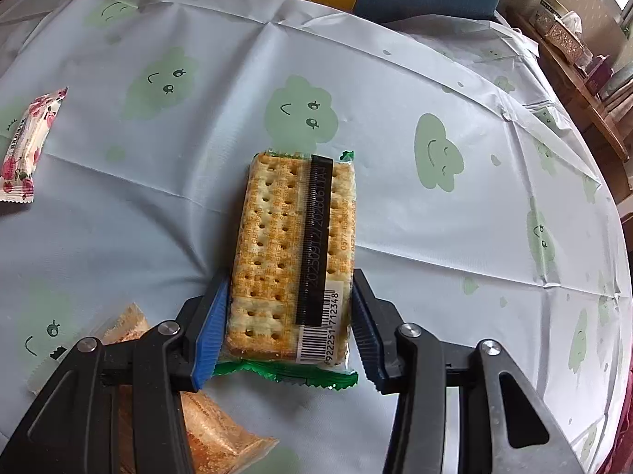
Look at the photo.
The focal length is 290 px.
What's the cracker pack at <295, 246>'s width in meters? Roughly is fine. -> Approx. 0.05 m
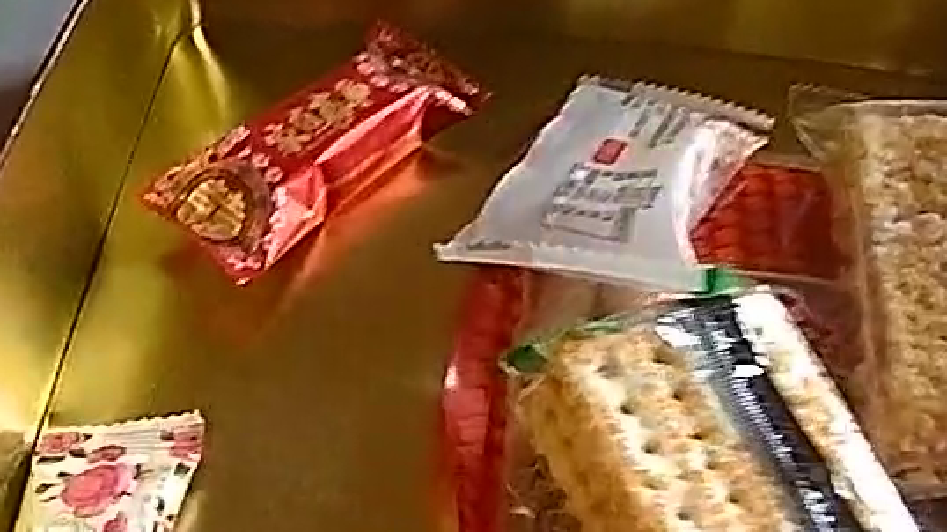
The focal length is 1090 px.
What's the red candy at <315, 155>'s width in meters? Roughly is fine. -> Approx. 0.03 m
